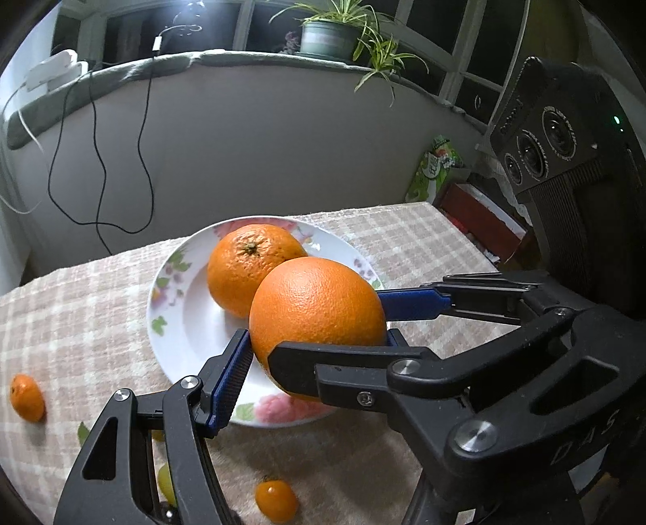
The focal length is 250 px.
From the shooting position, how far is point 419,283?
0.861 ft

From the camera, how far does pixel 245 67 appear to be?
1.104 ft

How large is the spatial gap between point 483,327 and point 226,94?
0.552 meters

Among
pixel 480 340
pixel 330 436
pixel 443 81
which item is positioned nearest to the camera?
pixel 330 436

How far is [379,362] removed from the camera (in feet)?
0.202

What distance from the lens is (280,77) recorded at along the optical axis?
0.383m

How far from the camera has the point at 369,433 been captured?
5.71 inches

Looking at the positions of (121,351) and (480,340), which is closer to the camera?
(121,351)

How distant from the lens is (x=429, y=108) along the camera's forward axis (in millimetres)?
602

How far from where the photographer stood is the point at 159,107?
30.6 centimetres

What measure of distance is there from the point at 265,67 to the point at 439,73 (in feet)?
5.975

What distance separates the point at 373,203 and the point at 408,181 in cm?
16.7

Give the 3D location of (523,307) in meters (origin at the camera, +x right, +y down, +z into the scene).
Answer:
(0.094, 0.018, 0.084)

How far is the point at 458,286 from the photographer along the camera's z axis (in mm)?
119

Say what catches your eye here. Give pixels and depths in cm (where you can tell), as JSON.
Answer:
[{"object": "yellow-green fruit", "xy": [165, 482]}, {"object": "potted plant", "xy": [331, 38]}, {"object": "small orange tomato", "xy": [277, 501]}, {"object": "checked tablecloth", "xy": [81, 323]}, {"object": "large orange", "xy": [317, 318], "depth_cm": 9.0}, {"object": "white floral plate", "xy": [177, 323], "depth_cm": 15.0}]

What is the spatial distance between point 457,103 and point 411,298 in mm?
2185

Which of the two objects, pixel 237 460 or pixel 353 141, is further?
pixel 353 141

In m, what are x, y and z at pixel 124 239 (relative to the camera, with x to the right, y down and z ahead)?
(-0.442, -0.066, 0.438)
